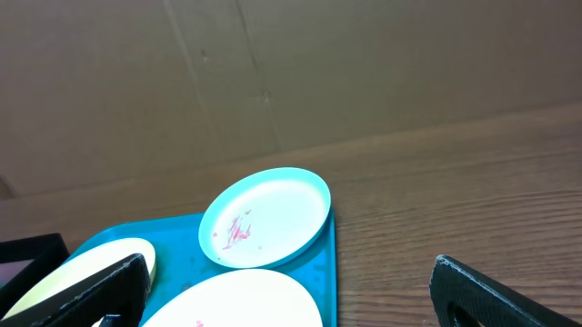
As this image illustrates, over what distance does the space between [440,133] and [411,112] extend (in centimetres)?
6.9

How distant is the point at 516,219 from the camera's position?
31.4 centimetres

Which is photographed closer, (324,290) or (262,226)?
(324,290)

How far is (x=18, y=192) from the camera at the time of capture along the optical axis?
0.851 metres

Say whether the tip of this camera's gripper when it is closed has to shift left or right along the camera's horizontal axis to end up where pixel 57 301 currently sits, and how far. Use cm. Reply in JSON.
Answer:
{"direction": "left", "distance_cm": 4.9}

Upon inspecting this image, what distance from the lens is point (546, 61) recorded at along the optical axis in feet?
1.611

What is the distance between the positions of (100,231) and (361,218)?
18.24 inches

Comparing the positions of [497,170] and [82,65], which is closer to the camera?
[497,170]

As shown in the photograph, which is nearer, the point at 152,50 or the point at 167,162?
the point at 152,50

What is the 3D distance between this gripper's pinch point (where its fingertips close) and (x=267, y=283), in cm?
21.9

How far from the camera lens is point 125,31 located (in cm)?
58.8

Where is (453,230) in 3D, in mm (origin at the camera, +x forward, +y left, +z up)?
(324, -182, -75)

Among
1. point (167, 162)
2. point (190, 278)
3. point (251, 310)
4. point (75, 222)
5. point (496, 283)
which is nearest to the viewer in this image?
point (496, 283)

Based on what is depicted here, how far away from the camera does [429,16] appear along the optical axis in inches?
19.33

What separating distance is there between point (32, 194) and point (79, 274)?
0.586 metres

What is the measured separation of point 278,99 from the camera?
0.601m

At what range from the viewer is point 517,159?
0.404 metres

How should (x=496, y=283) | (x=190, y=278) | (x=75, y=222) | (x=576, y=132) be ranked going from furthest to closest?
(x=75, y=222) > (x=576, y=132) > (x=190, y=278) > (x=496, y=283)

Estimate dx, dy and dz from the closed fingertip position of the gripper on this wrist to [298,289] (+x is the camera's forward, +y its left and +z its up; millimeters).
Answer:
(179, -10, -84)

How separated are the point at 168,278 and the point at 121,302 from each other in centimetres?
32.8

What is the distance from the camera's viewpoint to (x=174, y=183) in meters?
0.637

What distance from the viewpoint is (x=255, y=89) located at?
0.599 metres

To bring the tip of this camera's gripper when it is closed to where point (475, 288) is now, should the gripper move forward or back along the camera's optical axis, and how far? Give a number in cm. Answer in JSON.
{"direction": "back", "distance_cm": 2.2}

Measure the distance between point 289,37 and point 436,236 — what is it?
0.415 m

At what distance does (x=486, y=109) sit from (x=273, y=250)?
47.4 centimetres

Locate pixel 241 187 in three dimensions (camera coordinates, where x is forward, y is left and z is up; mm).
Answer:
(471, 75, -40)

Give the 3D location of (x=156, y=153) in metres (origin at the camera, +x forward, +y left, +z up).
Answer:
(0.709, 0.317, 0.022)
